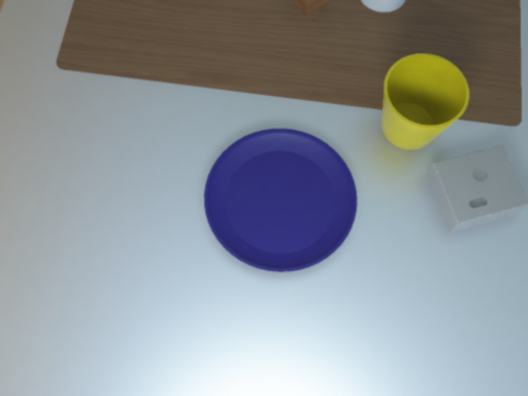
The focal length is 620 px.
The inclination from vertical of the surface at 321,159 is 68°.
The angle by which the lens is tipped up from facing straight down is 21°.
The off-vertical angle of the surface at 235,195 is 90°.
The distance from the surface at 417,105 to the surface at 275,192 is 199 millimetres.
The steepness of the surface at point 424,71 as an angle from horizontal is 80°.
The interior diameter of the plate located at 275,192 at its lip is 160 millimetres.
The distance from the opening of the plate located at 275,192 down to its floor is 11 millimetres.
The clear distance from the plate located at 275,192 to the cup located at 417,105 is 60 millimetres.
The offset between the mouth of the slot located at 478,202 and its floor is 7 millimetres.
